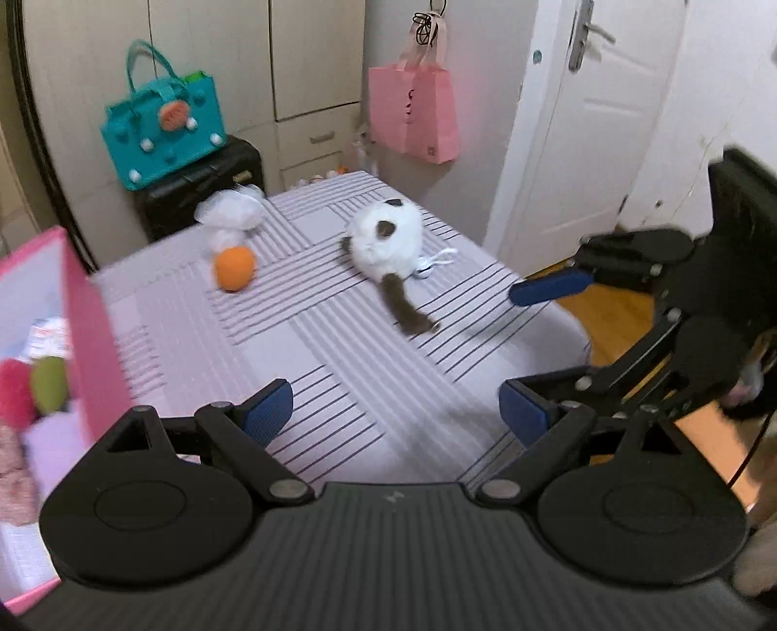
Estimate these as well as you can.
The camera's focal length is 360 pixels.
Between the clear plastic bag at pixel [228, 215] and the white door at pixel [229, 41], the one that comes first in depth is the clear plastic bag.
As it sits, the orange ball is 4cm tall.
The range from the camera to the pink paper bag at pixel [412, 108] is 92cm.
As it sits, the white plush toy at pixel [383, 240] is 7cm tall.
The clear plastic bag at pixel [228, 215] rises 6cm from the bed.
